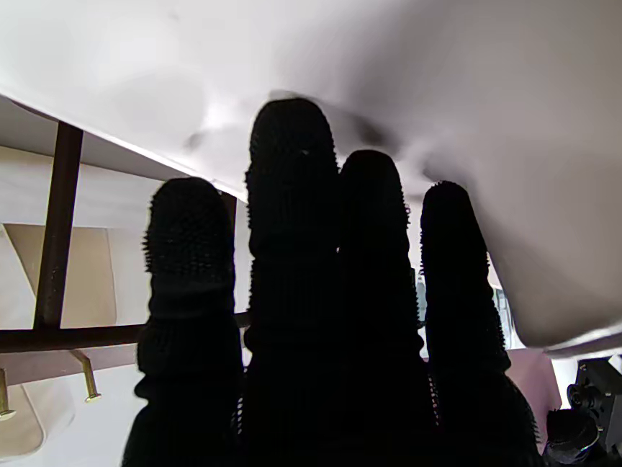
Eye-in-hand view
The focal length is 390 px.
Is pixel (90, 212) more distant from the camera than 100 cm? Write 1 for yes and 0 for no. 0
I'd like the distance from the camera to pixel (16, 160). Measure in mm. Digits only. 432
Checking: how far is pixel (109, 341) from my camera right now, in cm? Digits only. 29.1
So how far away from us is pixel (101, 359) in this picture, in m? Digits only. 0.303
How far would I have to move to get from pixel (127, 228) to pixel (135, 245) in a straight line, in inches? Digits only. 0.9
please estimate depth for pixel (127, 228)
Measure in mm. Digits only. 529
